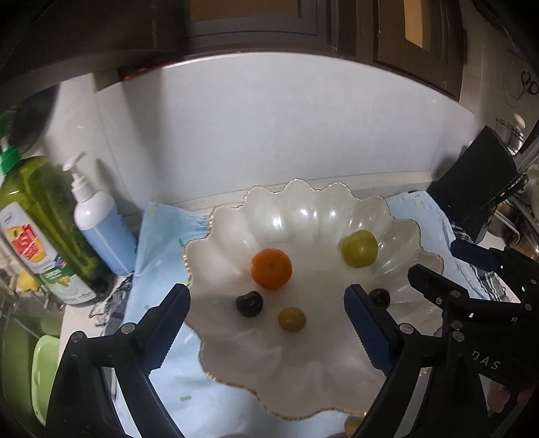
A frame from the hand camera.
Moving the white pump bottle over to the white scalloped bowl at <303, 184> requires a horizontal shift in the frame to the right.
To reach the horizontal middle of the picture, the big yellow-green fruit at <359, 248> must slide left.
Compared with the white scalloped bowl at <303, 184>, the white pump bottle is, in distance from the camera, closer.
